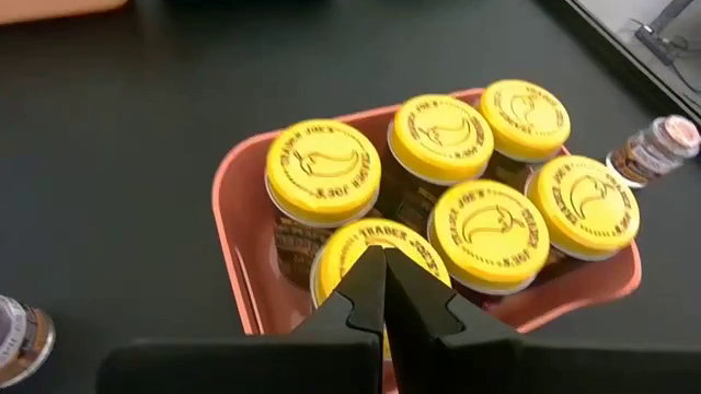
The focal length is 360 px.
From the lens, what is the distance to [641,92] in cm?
38.8

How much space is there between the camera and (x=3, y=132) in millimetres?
253

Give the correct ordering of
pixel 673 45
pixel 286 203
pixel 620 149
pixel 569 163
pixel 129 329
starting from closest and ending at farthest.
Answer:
pixel 286 203
pixel 569 163
pixel 129 329
pixel 620 149
pixel 673 45

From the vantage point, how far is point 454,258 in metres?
0.140

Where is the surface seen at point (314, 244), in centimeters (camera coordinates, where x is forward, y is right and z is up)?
(17.1, -1.8, -2.2)

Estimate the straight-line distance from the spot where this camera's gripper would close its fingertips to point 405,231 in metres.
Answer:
0.028

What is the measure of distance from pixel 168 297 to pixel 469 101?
226 mm

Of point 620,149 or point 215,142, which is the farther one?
point 620,149

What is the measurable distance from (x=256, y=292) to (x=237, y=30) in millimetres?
273

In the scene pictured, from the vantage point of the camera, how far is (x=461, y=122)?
0.171 m

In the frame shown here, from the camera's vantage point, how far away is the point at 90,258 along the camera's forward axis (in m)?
0.220

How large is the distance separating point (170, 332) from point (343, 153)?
0.502ft

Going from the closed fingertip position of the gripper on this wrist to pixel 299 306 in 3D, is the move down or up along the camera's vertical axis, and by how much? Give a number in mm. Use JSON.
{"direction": "down", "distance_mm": 49}

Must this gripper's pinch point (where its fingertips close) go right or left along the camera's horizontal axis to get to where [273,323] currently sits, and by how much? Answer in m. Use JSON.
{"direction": "left", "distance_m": 0.056}

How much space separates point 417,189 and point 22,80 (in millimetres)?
322

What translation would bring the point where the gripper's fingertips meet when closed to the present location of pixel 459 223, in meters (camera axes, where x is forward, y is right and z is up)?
(0.041, 0.035, 0.008)

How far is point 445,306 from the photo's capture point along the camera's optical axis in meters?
0.067

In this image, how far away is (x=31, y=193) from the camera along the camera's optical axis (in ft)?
0.771

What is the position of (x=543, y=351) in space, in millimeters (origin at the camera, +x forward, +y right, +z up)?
(34, 19, -15)

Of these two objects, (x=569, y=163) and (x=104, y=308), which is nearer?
(x=569, y=163)

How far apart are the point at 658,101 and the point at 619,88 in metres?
0.039

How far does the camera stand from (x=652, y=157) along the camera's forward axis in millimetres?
290

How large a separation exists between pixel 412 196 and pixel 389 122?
0.174 ft

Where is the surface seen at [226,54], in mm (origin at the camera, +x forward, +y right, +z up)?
(325, -116, 133)

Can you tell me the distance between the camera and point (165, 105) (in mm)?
286

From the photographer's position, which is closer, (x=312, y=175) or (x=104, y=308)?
(x=312, y=175)

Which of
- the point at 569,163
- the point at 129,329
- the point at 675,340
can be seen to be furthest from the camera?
the point at 675,340
